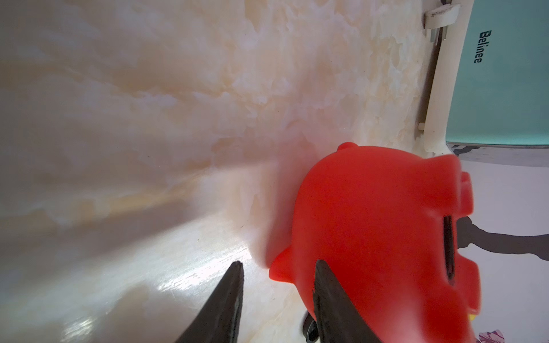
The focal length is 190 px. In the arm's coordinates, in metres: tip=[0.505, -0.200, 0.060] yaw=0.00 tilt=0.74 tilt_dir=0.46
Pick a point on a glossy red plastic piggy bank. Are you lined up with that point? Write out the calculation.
Glossy red plastic piggy bank: pixel (382, 201)
Spot straight below the gripper: (236, 236)
Gap right in the image ≈ 0.045 m
Gap up in the image ≈ 0.032 m
Image right, in the arm's axes = (cos(yaw), sin(yaw)) = (cos(0.00), sin(0.00)) = (1.000, 0.000)
Image up, in the arm's axes = (-sin(yaw), cos(yaw)) = (0.000, 1.000)
Move = gap right × image right + gap up × image up = 0.045 × (1.000, 0.000) + 0.032 × (0.000, 1.000) = (0.045, 0.032) m
New position = tip + move = (0.505, -0.200) + (0.045, 0.032) = (0.550, -0.168) m
Distance to move = √(0.045² + 0.032²) = 0.055 m
Lined up (within 0.02 m)? 0.055 ≥ 0.02, so no
